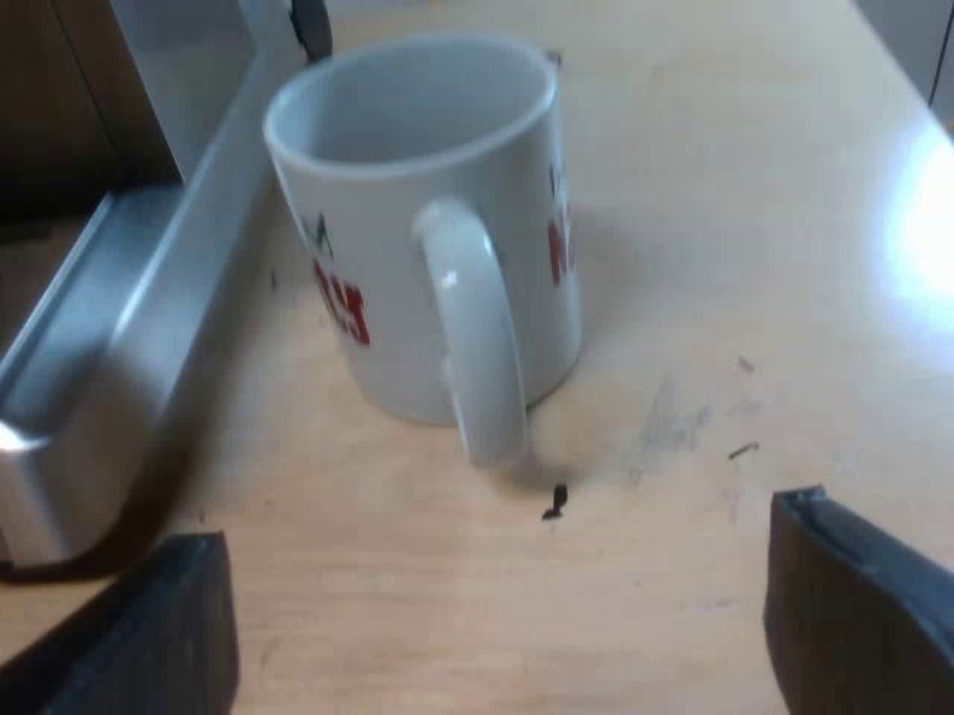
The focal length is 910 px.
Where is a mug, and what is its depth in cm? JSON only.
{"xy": [433, 224], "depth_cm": 22.6}
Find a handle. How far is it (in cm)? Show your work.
Position in the image: (480, 335)
Endpoints: (448, 200), (503, 465)
Size in pixels = √((503 − 448)² + (465 − 200)²) = 271 px
Actual size ≈ 6.9 cm
Distance = focal length × actual size ÷ size in pixels = 910 × 6.9 ÷ 271 = 23.2 cm
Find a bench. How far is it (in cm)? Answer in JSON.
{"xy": [775, 224], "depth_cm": 34.1}
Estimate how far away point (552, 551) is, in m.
0.245
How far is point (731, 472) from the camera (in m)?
0.257
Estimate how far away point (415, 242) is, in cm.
23.5
